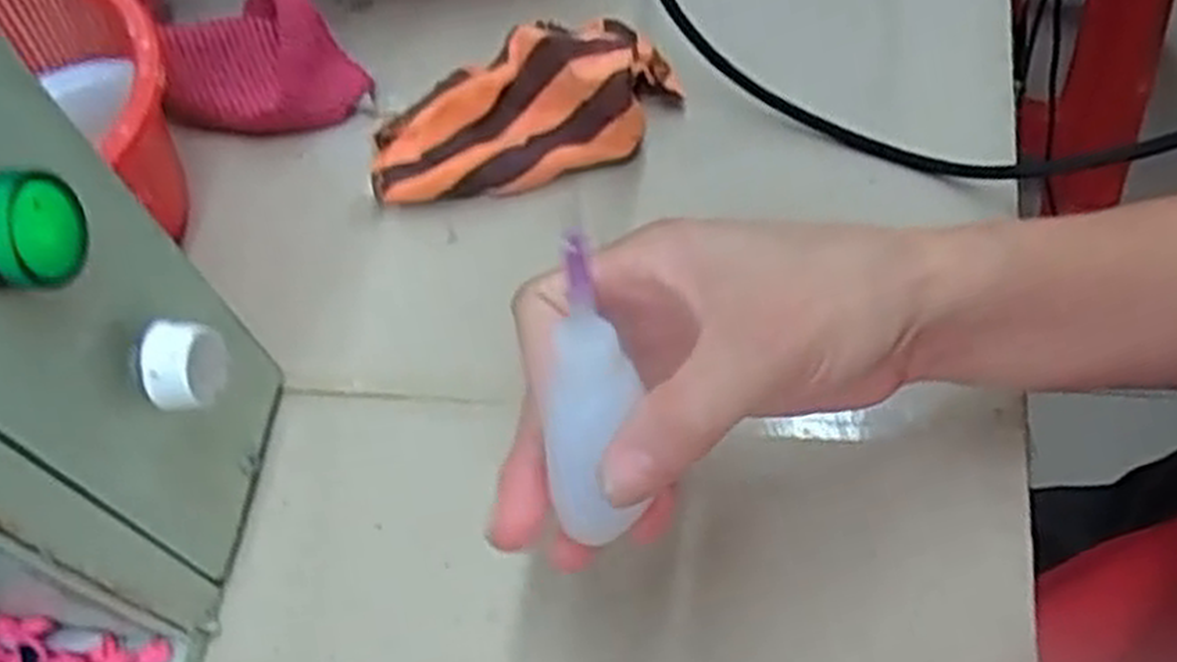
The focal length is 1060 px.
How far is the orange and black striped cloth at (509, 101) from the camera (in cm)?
42.4
